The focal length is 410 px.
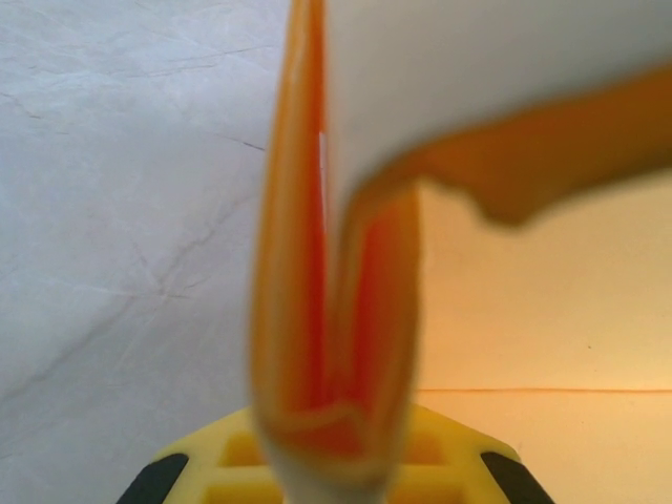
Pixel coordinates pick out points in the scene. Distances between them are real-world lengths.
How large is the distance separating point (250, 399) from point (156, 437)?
28mm

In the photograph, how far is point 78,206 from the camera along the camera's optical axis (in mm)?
151

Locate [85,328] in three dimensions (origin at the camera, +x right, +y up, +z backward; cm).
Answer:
(-7.9, -2.4, -13.2)

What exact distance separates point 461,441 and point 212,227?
0.373ft

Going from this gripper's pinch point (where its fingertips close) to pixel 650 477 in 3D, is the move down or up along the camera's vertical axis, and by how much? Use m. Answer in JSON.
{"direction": "down", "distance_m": 0.032}

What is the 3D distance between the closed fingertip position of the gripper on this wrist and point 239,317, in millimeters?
55

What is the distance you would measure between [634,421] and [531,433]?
35 millimetres

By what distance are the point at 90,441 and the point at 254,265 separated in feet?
0.234

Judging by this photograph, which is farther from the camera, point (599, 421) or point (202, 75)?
point (202, 75)

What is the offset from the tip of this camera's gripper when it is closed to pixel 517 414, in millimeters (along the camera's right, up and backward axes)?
(58, -15, -35)

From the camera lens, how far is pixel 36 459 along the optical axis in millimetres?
115

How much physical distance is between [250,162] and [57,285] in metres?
0.081

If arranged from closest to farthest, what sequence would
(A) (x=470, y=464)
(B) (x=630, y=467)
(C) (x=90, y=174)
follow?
(A) (x=470, y=464) < (B) (x=630, y=467) < (C) (x=90, y=174)

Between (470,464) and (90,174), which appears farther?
(90,174)

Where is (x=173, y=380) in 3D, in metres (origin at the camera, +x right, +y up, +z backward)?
(-0.048, -0.039, -0.127)

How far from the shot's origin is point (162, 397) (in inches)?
4.89

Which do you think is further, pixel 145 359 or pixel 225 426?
pixel 145 359

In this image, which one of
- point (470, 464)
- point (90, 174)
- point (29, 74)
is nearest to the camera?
point (470, 464)

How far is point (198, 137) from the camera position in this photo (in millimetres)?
168

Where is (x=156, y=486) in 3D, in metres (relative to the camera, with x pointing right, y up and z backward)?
(-0.023, -0.031, -0.054)

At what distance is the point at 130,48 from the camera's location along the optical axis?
7.42 inches

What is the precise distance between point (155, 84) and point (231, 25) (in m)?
0.051

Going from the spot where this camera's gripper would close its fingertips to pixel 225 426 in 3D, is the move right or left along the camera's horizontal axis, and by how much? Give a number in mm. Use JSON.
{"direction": "left", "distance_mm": 19}

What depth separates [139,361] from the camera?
0.128 m

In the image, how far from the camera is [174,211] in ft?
0.500

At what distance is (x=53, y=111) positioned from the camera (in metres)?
0.170

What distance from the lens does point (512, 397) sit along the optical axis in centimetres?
13.0
